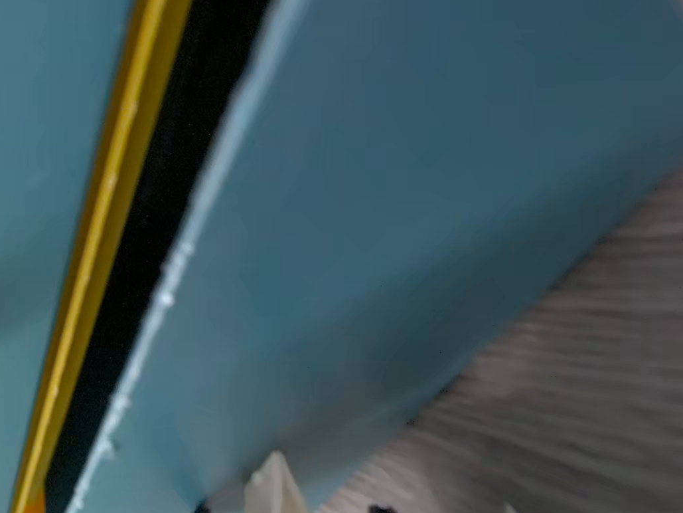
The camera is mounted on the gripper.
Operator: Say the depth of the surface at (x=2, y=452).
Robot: Roughly 8.9 centimeters
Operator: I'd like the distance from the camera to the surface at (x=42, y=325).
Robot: Roughly 7.1 centimeters
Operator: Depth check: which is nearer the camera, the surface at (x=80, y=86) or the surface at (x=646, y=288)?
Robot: The surface at (x=80, y=86)
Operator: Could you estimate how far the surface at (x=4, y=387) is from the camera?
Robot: Roughly 7.7 centimeters
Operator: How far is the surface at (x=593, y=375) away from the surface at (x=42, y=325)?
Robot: Roughly 9.7 centimeters
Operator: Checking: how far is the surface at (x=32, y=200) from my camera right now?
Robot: Roughly 5.4 centimeters
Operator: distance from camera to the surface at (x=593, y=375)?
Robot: Roughly 8.4 centimeters
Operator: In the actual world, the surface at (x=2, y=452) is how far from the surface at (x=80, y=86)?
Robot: Roughly 8.3 centimeters
